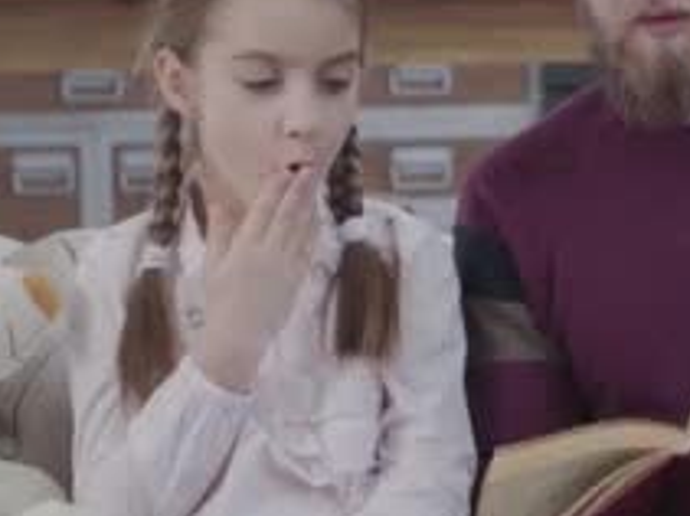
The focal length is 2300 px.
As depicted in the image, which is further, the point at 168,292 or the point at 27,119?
the point at 27,119

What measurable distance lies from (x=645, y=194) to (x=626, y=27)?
0.13 m

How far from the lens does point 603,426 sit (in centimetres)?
139

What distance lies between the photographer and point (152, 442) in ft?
5.41

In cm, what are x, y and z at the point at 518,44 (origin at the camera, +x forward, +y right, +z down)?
(304, 23, -28)

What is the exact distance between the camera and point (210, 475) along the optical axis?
1677 mm

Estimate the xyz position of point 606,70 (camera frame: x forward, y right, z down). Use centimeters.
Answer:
(177, 20, -15)

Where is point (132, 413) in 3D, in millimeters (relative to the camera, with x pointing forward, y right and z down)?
(1714, -156, 114)

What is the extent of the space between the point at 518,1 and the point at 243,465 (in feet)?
4.85

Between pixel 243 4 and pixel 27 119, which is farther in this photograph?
pixel 27 119

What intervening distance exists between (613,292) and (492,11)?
138 cm

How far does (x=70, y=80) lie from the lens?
5234 millimetres

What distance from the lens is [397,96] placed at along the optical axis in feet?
16.9

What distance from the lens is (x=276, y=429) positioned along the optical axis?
1.71 m

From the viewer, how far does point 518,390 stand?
1.73m

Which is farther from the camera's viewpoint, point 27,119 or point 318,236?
point 27,119

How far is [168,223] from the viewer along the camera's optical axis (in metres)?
1.81

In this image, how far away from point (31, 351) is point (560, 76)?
3.64 meters

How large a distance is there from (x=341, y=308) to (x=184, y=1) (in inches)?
10.7

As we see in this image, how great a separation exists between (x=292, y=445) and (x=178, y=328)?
5.1 inches

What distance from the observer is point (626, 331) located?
5.59 ft
